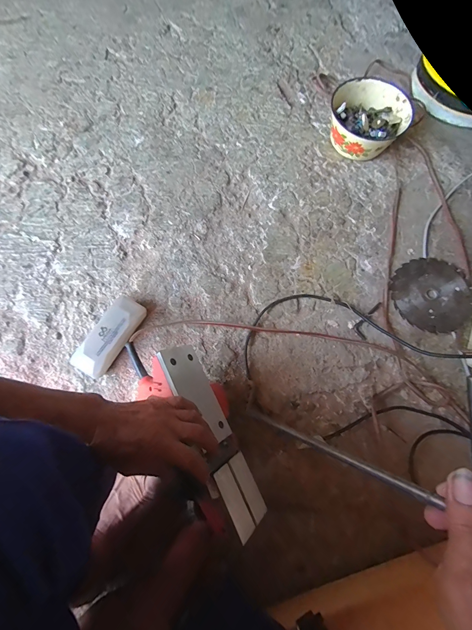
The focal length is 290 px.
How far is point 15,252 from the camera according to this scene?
607mm

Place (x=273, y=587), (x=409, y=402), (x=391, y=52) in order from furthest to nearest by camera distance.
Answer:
(x=391, y=52) > (x=409, y=402) > (x=273, y=587)

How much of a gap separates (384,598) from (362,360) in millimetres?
350

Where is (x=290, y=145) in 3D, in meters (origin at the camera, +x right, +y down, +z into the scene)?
(0.136, -0.427, 0.729)

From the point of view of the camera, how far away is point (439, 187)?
2.262 ft

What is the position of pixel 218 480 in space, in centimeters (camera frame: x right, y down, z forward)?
(-2.4, 22.2, 38.8)

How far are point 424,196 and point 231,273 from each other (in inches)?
19.55

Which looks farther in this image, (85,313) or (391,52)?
(391,52)

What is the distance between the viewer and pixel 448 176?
27.54 inches

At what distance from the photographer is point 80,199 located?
2.143 ft

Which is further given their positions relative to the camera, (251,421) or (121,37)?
(121,37)

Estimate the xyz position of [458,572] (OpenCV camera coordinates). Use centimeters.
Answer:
(13.1, 15.2, 17.0)

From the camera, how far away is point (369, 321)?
1.939 ft

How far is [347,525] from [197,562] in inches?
10.28

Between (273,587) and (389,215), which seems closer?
(273,587)

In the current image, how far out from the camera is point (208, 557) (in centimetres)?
43.7

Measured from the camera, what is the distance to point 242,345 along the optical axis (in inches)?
23.09

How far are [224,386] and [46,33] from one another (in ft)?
3.510

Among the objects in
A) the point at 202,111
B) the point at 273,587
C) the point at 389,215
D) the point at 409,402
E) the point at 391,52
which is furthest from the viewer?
the point at 391,52

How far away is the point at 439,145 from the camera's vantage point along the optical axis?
2.397 ft

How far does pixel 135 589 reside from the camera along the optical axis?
15.81 inches

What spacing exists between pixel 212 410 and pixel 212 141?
25.73 inches

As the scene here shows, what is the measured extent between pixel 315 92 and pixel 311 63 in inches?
4.23
